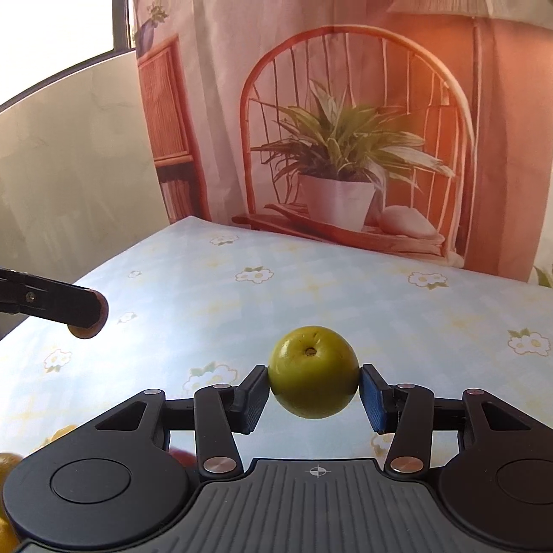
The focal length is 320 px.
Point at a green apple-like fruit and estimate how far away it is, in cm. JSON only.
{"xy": [314, 370], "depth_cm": 12.9}
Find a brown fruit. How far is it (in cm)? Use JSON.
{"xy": [84, 331], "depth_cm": 13.1}
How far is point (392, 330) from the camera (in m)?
0.277
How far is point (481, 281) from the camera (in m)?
0.331
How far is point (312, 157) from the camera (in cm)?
48.5
